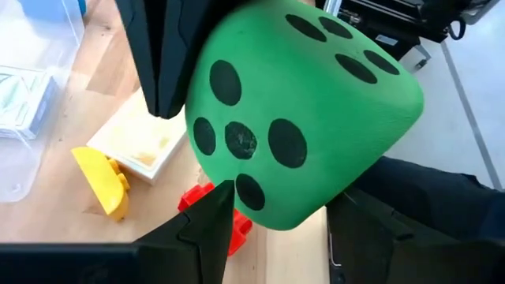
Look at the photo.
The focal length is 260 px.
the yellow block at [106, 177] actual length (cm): 6.7
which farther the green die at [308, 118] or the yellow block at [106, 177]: yellow block
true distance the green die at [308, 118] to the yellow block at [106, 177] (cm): 19.3
